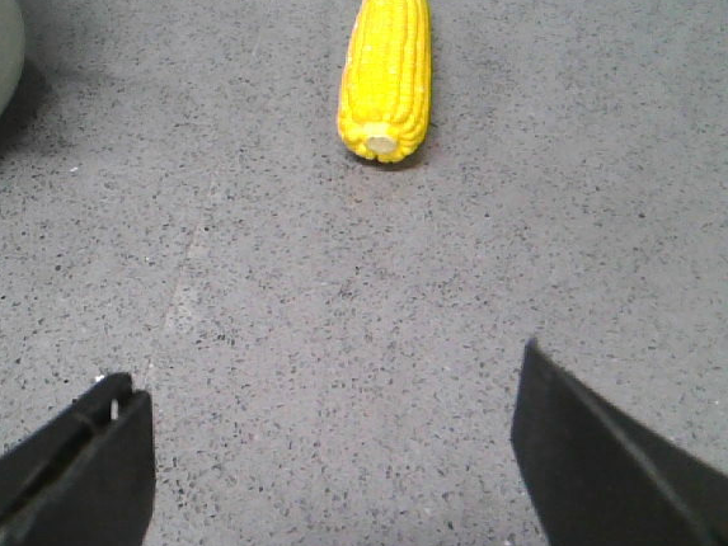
[request] Is the corn right of the gripper or left of it?
(A) right
(B) left
[reply] (A) right
[request] Distance the end effector must still advance to draw level with the corn?
(A) 17.4 inches
(B) 54.6 inches
(C) 9.8 inches
(D) 30.8 inches
[reply] (C) 9.8 inches
[request] Looking at the wrist feed, should the fingers be moved up or down to point at the corn?
(A) down
(B) up
[reply] (B) up
